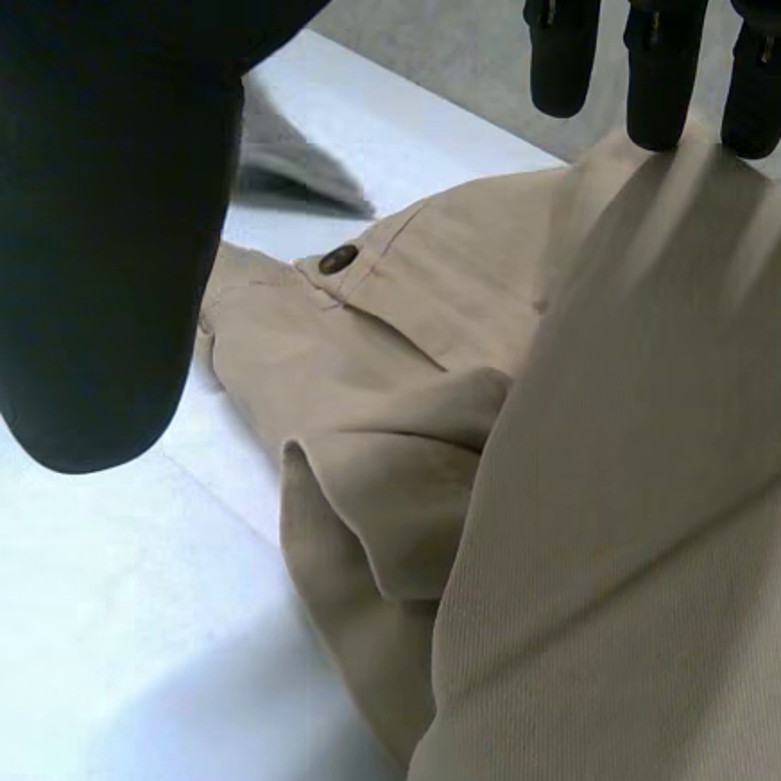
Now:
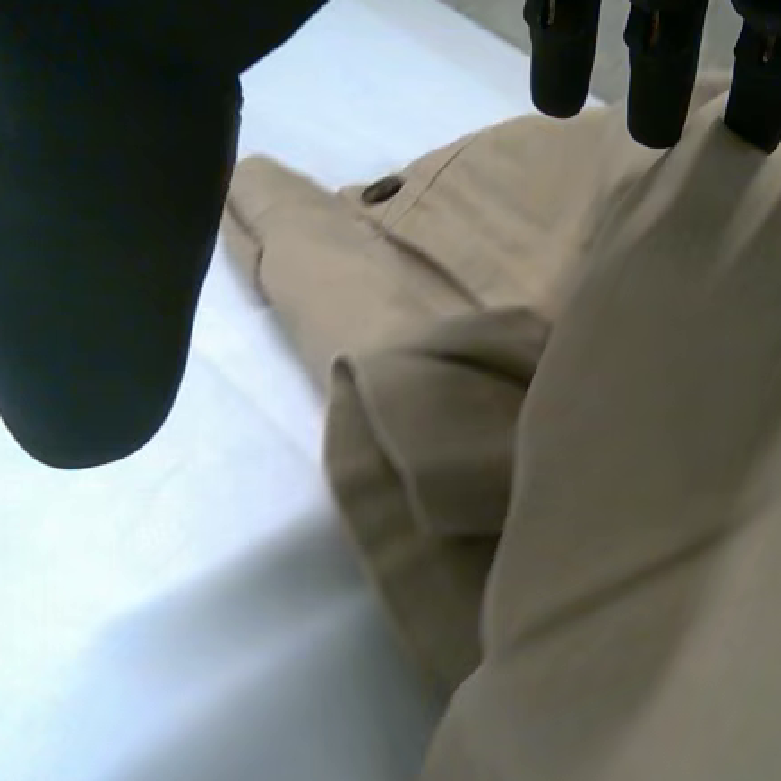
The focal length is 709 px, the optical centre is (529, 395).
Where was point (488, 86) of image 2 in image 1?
[441, 152]
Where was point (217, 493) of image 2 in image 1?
[178, 585]
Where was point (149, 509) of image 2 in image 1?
[108, 608]
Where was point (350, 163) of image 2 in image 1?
[306, 237]
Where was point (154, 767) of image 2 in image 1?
out of view
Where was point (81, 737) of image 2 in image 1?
out of view
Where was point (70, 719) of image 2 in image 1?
out of view
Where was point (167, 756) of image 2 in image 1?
out of view
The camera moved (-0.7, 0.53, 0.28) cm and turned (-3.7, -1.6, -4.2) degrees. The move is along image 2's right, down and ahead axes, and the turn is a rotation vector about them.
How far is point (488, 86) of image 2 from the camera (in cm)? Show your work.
Match in image 1: (441, 152)
Lens distortion: small
Corrected for the turn = (441, 152) rotated by (3.7, 1.6, 4.2) degrees = (479, 95)
Shift in x = 479 - 488 = -9 px, too small to triangulate
Depth by eye ≈ 57.7 cm
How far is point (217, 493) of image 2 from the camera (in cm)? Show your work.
Match in image 1: (178, 585)
Lens distortion: small
Corrected for the turn = (178, 585) rotated by (3.7, 1.6, 4.2) degrees = (196, 510)
Shift in x = 196 - 217 = -21 px
Pixels from centre = 196 - 529 = -333 px
Depth = (focal length * move right - pixels from centre * move ahead) / shift = (709 * (-0.7) - (-333) * 0.28) / (-21) = (-496.3 - (-93.24)) / (-21) = -403.06 / (-21) = 19.2 cm
